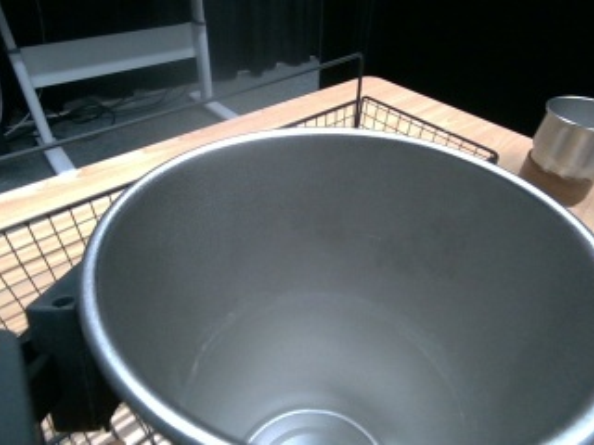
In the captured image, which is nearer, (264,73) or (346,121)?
(346,121)

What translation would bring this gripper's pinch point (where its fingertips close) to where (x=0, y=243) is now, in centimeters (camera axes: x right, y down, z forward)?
(-25.6, 1.0, 21.7)

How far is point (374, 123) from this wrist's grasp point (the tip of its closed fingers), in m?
0.438

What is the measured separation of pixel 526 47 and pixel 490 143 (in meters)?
0.632

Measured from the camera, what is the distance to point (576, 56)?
869mm

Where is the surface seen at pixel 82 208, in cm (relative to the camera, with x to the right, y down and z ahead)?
(-20.1, -1.3, 37.1)

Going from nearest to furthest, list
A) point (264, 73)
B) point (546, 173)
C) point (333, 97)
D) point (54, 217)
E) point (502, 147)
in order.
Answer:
point (54, 217) → point (546, 173) → point (502, 147) → point (333, 97) → point (264, 73)

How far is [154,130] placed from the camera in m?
1.759

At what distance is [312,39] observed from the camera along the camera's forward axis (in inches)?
97.85

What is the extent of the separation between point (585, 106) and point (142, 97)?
2.004 m

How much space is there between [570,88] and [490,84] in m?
0.202

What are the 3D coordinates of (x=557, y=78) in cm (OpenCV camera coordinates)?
(58.7, -32.5, 91.5)

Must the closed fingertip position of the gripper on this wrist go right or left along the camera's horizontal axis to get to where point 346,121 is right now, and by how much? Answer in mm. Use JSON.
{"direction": "right", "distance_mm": 56}

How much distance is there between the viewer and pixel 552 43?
0.905m

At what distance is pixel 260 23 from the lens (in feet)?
7.337

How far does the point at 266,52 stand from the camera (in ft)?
7.742

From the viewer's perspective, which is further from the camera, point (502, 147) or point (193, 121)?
point (193, 121)

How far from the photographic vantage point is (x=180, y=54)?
1800 millimetres

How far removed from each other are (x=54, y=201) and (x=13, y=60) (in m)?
1.391

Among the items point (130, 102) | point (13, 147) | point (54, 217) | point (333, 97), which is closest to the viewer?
point (54, 217)

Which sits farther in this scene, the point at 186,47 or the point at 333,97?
the point at 186,47

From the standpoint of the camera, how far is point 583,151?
1.204 feet

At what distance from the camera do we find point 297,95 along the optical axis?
83.49 inches

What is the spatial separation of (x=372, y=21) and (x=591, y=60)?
27.67 inches

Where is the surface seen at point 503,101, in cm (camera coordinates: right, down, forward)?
(53.2, -31.3, 104.4)

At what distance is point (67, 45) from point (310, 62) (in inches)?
57.86
